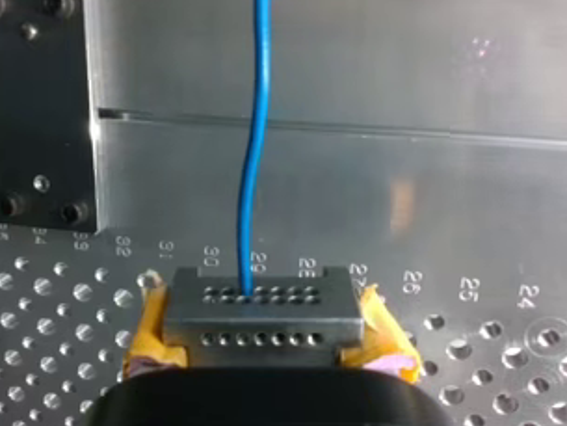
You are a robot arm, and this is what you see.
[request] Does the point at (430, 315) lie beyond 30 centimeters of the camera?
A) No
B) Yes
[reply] A) No
